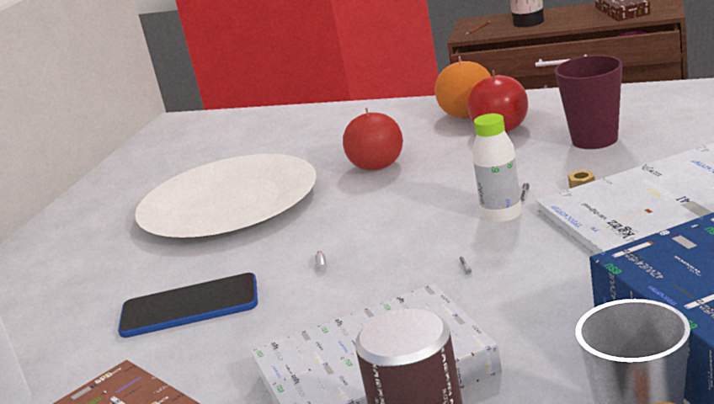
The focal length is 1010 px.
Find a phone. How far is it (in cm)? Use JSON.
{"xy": [188, 305], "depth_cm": 101.7}
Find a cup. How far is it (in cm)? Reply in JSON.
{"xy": [591, 99], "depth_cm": 115.7}
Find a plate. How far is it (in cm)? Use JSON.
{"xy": [226, 195], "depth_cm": 126.2}
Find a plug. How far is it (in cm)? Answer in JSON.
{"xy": [321, 260], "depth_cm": 104.5}
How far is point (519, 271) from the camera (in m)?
0.97
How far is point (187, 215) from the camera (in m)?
1.23
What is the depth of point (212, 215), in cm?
121.7
